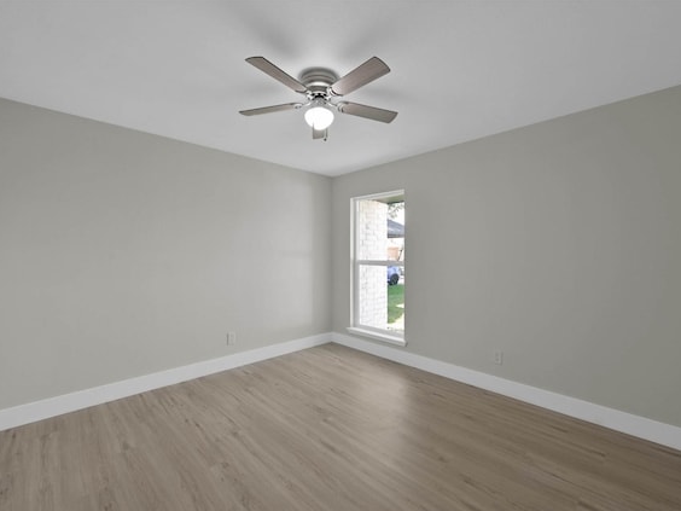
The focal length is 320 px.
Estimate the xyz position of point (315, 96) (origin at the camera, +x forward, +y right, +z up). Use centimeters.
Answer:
(211, -16, 104)

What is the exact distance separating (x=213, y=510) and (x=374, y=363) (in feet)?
8.09

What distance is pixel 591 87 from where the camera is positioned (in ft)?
7.28

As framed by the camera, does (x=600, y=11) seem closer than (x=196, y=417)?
Yes

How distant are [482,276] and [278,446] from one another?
7.77 feet

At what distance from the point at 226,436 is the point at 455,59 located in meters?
2.92

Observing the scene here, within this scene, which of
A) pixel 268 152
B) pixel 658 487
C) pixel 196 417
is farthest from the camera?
pixel 268 152

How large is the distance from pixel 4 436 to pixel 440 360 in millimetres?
3701

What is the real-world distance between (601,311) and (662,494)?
1.17 meters

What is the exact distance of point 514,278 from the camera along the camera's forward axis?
2994 mm

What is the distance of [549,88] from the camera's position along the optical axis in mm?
2242

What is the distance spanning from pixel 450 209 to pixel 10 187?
382cm

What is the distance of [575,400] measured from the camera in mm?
2605

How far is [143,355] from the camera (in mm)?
3069

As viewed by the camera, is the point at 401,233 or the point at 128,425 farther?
the point at 401,233

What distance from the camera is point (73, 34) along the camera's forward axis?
1.70 metres

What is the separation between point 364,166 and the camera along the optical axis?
4237 millimetres

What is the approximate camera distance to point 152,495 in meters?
1.76

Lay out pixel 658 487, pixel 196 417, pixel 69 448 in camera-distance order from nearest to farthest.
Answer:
pixel 658 487, pixel 69 448, pixel 196 417

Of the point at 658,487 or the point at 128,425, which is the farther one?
the point at 128,425

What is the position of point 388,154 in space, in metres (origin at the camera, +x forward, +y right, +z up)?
(3.71, 0.55, 1.17)

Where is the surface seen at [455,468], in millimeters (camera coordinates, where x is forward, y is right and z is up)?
(1989, 713, -1313)

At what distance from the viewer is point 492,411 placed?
2.71 m
